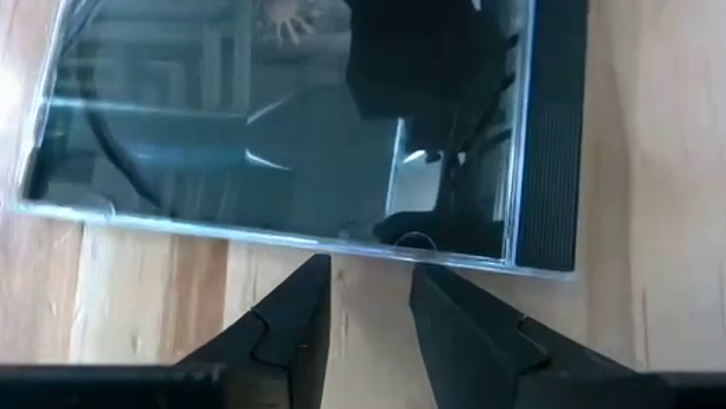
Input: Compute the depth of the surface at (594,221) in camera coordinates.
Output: About 106 millimeters
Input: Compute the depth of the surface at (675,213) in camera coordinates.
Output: About 105 millimeters
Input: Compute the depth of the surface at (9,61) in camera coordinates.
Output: About 125 millimeters
